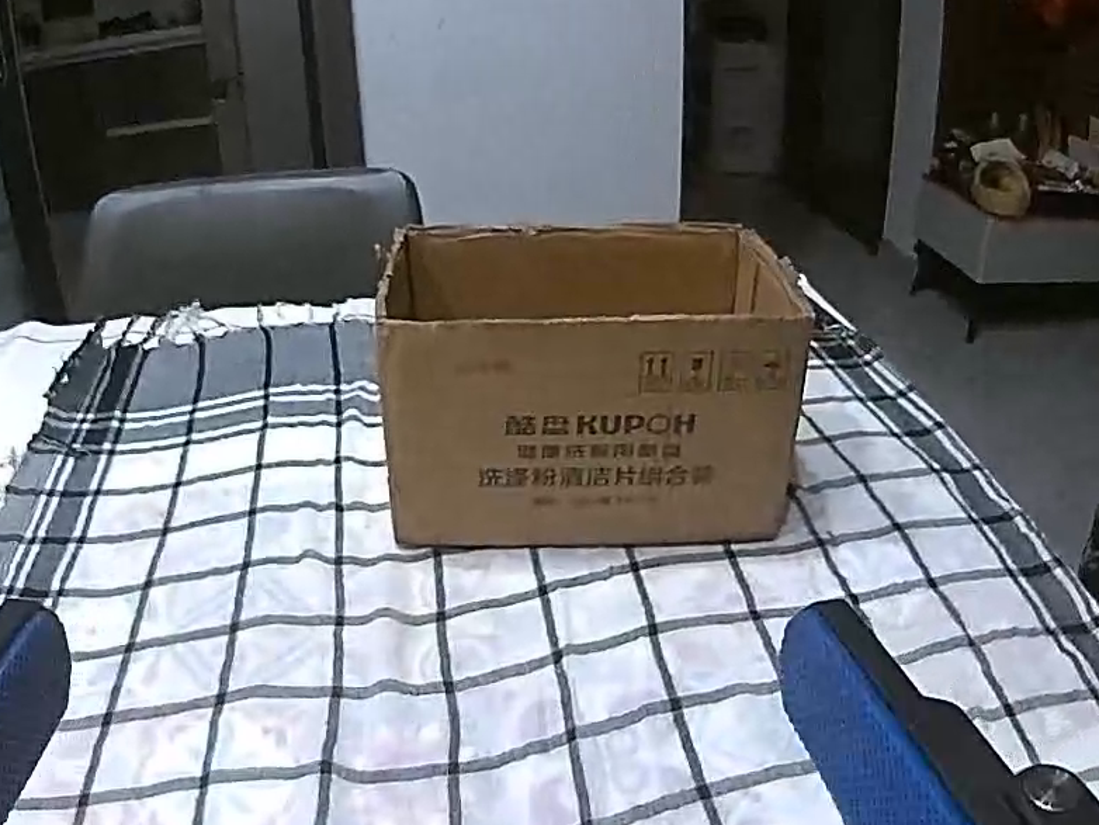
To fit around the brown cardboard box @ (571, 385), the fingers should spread 0.23 m.
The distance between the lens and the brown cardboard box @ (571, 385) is 0.45 m.
